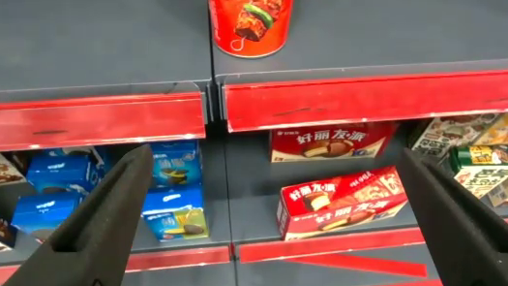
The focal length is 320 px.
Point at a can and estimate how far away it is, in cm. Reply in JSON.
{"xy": [251, 15], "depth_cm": 23.5}
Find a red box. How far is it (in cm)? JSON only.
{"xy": [324, 206], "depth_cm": 54.2}
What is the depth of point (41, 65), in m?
0.262
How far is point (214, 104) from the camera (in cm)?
26.7
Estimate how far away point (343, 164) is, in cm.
72.2
